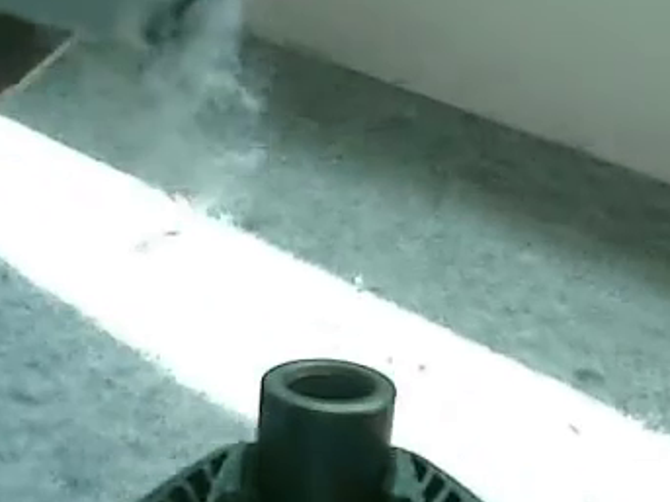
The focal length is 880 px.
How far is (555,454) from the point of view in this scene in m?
0.293

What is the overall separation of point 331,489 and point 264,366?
0.206 meters

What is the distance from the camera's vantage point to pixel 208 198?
411mm

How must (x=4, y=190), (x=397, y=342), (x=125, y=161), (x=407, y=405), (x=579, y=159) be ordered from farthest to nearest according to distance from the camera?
(x=579, y=159)
(x=125, y=161)
(x=4, y=190)
(x=397, y=342)
(x=407, y=405)

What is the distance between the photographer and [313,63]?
0.555 m

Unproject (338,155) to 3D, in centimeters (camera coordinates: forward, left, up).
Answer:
(45.8, -0.2, 4.9)

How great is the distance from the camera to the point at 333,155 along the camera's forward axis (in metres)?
0.458

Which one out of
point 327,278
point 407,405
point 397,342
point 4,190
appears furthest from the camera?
point 4,190

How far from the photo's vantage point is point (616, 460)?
0.961 ft

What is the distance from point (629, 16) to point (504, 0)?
6.8 cm

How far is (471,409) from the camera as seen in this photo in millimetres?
308

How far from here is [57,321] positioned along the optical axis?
330 millimetres

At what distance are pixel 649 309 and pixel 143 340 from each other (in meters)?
0.207

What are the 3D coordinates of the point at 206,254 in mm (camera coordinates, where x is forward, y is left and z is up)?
(374, 54, -2)

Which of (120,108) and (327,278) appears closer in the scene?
(327,278)

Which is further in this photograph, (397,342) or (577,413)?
(397,342)

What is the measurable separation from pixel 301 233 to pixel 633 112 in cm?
19.4

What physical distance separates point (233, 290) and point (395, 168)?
0.133 m

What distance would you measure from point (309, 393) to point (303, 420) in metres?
0.013

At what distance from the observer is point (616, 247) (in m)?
0.406

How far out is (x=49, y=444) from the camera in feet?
0.916

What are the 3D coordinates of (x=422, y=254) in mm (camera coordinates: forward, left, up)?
(388, -39, -2)

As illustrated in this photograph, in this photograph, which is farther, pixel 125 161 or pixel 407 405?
pixel 125 161
